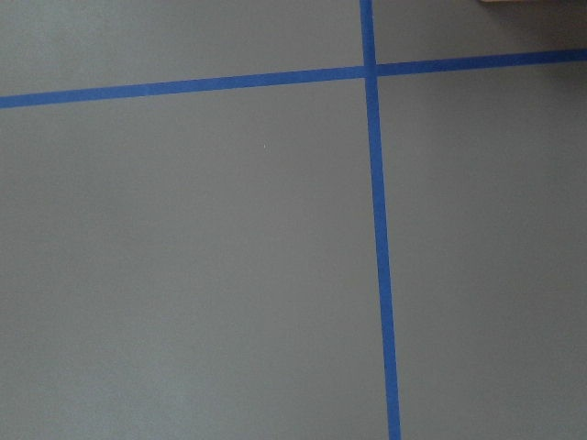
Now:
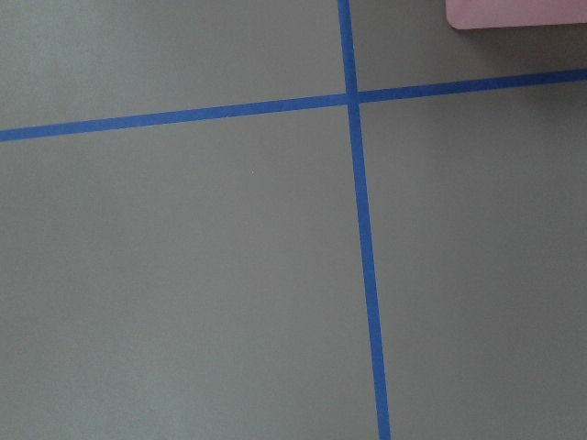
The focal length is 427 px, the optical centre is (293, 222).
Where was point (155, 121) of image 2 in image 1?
[164, 90]
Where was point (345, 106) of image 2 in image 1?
[362, 79]
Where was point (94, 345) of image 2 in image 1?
[98, 321]
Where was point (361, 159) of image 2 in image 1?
[378, 135]
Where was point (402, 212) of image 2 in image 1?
[418, 190]
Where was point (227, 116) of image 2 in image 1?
[240, 87]
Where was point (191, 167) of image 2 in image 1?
[200, 139]
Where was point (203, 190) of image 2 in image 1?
[212, 163]
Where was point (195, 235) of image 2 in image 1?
[204, 210]
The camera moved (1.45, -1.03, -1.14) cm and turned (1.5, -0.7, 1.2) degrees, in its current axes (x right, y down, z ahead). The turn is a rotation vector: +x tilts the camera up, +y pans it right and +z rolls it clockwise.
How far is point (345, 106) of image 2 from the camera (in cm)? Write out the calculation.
In image 1: (362, 79)
Lens distortion: small
Corrected for the turn = (362, 79) rotated by (-1.5, 0.7, -1.2) degrees = (364, 90)
Disparity in x = 364 - 345 = 19 px
Pixels from centre = 364 - 293 = 71 px
Depth = (focal length × move right - pixels from centre × move ahead) / disparity = (427 × 1.45 - 71 × (-1.14)) / 19 = (619.15 - (-80.94)) / 19 = 700.09 / 19 = 36.8 cm
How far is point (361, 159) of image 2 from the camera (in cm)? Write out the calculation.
In image 1: (378, 135)
Lens distortion: small
Corrected for the turn = (378, 135) rotated by (-1.5, 0.7, -1.2) degrees = (381, 145)
Disparity in x = 381 - 361 = 20 px
Pixels from centre = 381 - 293 = 88 px
Depth = (focal length × move right - pixels from centre × move ahead) / disparity = (427 × 1.45 - 88 × (-1.14)) / 20 = (619.15 - (-100.32)) / 20 = 719.47 / 20 = 36.0 cm
